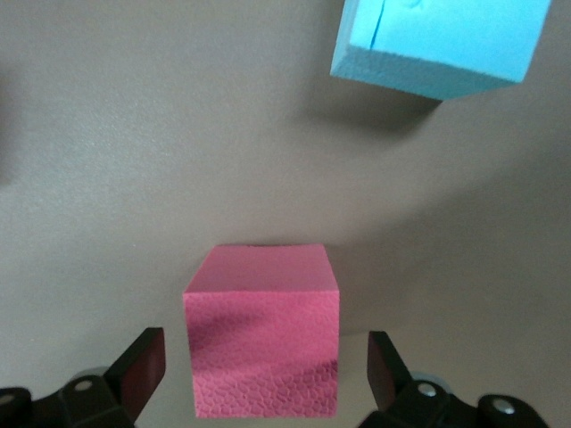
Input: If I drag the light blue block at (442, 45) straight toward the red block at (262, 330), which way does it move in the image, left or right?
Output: Left
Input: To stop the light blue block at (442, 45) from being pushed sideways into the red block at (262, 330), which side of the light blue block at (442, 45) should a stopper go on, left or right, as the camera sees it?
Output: Left
